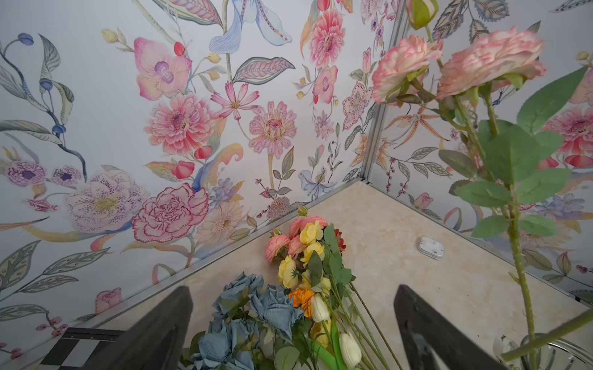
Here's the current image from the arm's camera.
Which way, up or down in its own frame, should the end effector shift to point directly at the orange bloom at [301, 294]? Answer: Go down.
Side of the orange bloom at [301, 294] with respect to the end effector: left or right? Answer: That's right.
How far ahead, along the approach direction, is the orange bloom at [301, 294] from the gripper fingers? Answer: The orange bloom at [301, 294]: 20.2cm.
